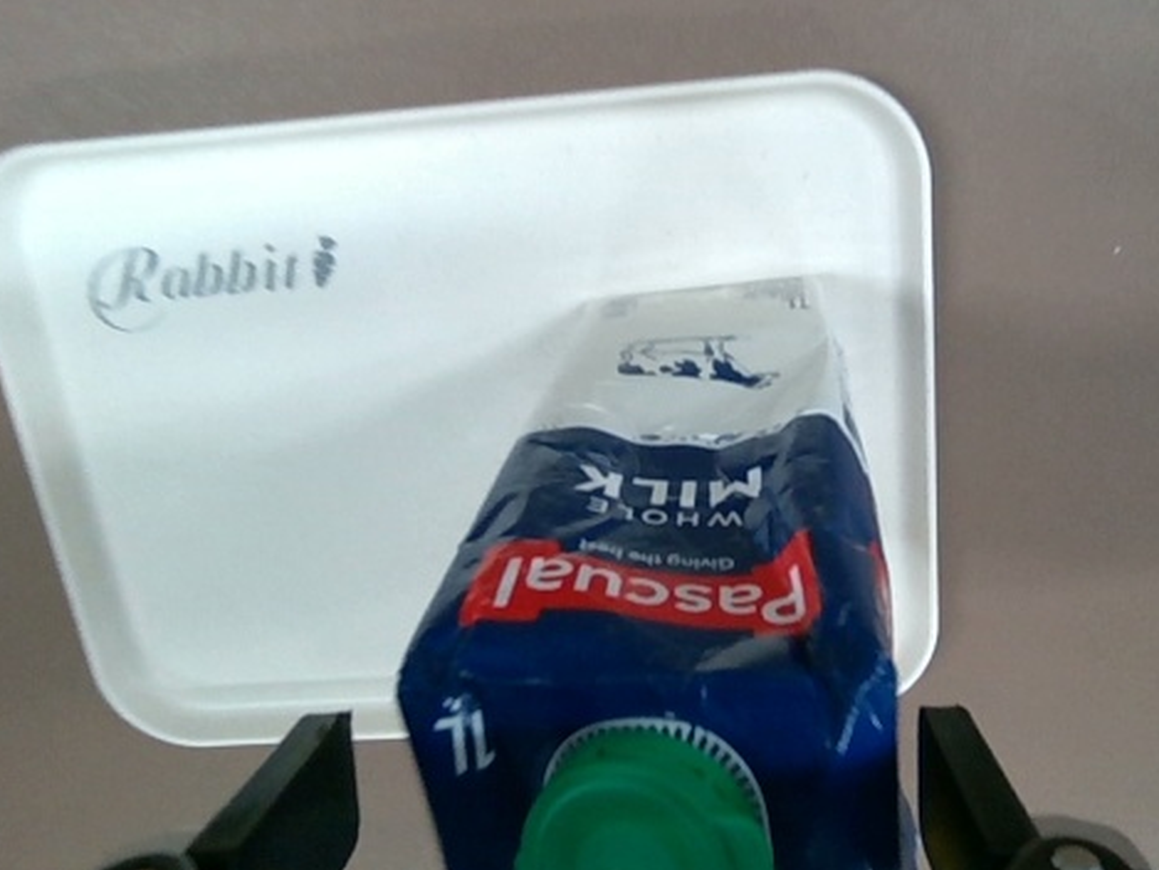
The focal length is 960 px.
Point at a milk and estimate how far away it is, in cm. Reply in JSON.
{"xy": [673, 673], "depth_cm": 11.9}
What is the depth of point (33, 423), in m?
0.32
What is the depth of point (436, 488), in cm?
32.8
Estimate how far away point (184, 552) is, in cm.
33.9
